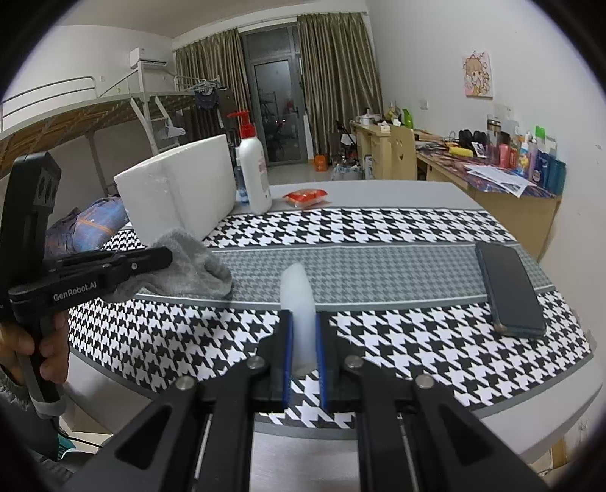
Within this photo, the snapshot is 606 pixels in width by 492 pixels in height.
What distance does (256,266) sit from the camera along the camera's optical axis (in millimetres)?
298

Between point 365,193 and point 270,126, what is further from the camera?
point 270,126

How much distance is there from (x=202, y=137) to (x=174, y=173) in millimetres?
4000

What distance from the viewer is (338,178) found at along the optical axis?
8.307 ft

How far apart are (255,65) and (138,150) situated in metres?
2.32

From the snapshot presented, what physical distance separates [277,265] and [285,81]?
398.7cm

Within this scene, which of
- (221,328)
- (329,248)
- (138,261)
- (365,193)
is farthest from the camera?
(365,193)

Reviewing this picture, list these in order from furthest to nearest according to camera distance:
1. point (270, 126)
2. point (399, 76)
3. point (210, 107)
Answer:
point (270, 126) > point (210, 107) > point (399, 76)

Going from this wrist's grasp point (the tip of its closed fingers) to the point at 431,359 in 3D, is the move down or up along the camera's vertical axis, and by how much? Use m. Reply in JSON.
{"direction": "down", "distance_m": 0.050}

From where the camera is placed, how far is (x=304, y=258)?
302 millimetres

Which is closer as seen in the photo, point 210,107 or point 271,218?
point 271,218

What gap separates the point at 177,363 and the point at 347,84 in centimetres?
393.7

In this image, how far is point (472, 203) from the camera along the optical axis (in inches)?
15.63

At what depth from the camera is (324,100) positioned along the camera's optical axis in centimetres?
300.1

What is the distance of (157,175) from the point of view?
0.921 feet

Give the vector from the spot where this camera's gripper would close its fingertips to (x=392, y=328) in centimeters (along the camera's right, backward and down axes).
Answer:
(8.1, -6.8, 2.9)

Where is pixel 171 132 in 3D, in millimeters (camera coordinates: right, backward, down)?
(-1225, -1660, -1162)

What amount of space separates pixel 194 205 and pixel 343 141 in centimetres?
299.2

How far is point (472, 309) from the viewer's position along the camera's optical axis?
0.635ft

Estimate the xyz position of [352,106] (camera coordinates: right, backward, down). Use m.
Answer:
(0.771, -3.040, -2.392)

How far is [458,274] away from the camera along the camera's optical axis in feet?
0.78

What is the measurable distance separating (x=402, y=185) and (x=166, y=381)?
56.7cm

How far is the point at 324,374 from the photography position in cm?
7.5

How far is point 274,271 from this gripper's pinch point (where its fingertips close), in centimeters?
16.2

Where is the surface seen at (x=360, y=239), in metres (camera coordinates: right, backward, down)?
(0.081, -0.323, -0.026)

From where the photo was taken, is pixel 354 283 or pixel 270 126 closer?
pixel 354 283

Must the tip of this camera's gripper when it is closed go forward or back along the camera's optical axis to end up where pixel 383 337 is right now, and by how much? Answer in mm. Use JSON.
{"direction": "forward", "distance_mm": 62}
